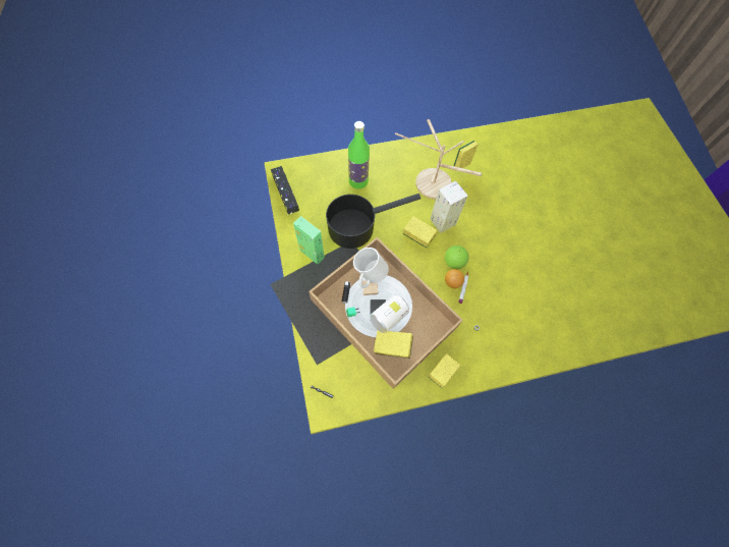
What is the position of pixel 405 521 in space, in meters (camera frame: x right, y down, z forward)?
(0.183, 1.091, 1.964)

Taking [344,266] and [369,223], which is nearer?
[344,266]

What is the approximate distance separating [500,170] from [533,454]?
132.9 cm

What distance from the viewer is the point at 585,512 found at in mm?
1989

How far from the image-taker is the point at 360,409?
135.8 centimetres

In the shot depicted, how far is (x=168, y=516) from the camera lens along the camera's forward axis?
195.4 cm

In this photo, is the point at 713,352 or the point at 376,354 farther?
the point at 713,352

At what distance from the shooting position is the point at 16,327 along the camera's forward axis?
2.287 meters

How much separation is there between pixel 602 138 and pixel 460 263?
901 mm

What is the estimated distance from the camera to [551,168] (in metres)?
1.750

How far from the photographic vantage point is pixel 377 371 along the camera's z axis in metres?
1.397

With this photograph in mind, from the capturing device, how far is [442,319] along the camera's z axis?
147.7 centimetres

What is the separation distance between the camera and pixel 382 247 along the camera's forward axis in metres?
1.519

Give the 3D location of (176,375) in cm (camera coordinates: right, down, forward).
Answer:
(-92.5, 50.3, 220.4)

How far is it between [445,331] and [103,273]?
1.945 metres

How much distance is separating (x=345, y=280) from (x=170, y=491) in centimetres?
132.3
